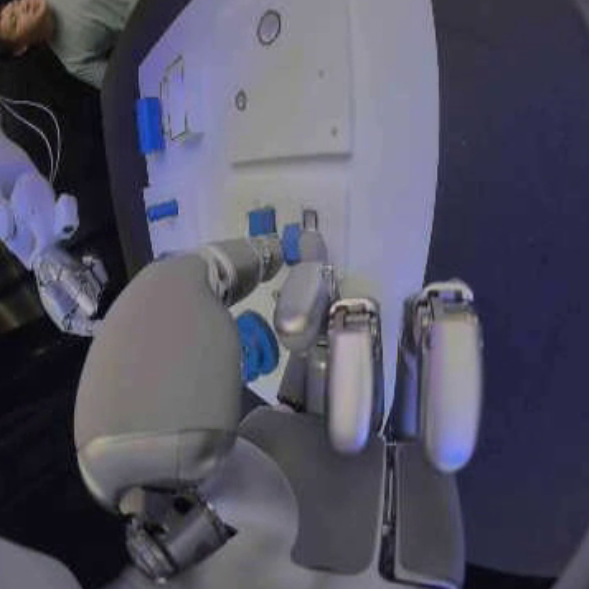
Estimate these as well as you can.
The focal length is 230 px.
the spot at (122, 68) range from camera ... 10.3 inches
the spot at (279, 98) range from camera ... 5.2 inches
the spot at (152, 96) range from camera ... 8.7 inches
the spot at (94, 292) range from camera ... 9.5 inches
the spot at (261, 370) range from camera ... 9.3 inches
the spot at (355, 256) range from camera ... 5.9 inches
